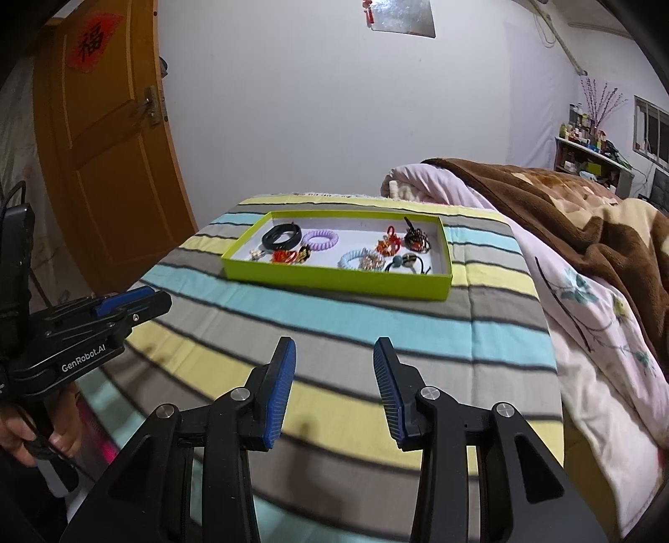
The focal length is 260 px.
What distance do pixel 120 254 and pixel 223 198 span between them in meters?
0.691

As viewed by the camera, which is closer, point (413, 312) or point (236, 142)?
point (413, 312)

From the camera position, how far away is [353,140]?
48.31 inches

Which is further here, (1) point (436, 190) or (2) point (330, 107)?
(2) point (330, 107)

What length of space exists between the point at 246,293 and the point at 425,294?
0.205 metres

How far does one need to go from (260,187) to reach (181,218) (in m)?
0.482

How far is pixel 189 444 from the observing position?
6.1 cm

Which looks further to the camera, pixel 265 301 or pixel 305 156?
pixel 305 156

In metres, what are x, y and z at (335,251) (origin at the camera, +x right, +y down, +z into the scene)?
(0.003, -0.040, 0.352)

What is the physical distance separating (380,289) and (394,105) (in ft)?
4.302

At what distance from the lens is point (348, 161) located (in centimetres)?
129.6

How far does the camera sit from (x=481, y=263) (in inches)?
11.61

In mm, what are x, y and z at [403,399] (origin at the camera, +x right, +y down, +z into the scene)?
(24, 40, 77)

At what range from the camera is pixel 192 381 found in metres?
0.204

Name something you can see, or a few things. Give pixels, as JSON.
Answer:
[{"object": "red diamond-shaped paper sign", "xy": [93, 42]}, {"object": "orange door", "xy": [113, 167]}]

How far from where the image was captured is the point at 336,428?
0.168 metres

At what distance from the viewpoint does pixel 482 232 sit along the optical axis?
0.360 m

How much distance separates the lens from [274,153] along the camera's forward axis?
1.208 m
